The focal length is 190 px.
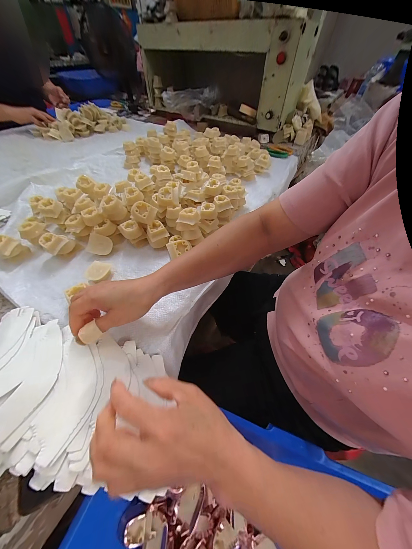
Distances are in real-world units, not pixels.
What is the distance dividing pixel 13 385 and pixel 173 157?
0.631m

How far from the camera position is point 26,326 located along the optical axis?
260mm

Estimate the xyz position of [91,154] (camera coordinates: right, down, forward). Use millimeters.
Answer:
(-400, -418, 657)

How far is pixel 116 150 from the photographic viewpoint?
0.692 metres

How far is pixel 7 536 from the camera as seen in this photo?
0.175 meters

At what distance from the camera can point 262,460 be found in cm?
17.7

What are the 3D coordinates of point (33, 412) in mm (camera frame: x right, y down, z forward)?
(-184, 147, 200)

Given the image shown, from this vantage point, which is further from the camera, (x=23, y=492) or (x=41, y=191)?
(x=41, y=191)

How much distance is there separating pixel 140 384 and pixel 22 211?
1.675ft

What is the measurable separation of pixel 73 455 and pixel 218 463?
144 millimetres

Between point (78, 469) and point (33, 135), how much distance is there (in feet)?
3.725

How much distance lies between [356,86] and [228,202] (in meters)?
1.850

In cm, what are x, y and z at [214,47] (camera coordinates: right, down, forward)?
(3.7, -100.0, 83.0)

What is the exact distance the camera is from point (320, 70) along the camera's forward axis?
1.409 m

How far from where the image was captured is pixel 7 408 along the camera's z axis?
19.8 cm

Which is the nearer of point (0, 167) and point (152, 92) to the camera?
point (0, 167)

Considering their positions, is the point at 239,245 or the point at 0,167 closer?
the point at 239,245

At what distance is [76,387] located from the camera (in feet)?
0.710

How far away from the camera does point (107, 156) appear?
0.666 metres

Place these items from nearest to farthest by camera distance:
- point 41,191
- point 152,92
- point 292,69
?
point 41,191 < point 292,69 < point 152,92

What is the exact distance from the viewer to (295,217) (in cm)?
25.4

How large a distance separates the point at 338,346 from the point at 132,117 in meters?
1.293

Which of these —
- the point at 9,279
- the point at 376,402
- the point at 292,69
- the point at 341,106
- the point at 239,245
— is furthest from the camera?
the point at 341,106
